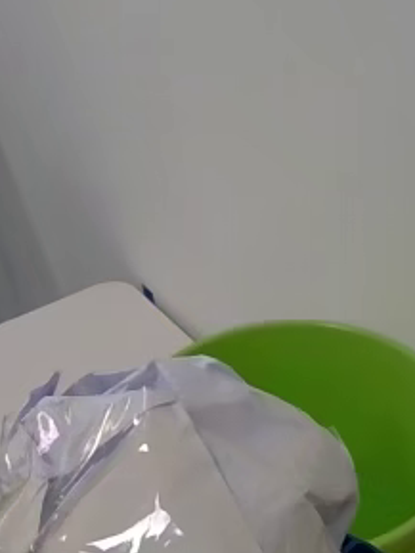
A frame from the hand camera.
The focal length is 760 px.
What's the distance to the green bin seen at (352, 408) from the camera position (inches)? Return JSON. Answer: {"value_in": 17.4}
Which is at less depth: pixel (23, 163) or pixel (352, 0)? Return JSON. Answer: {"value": "pixel (352, 0)"}
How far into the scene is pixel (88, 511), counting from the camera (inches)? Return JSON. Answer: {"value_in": 4.0}
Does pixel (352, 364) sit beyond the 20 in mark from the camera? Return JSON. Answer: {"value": false}
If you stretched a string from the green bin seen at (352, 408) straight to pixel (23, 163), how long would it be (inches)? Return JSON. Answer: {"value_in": 34.9}
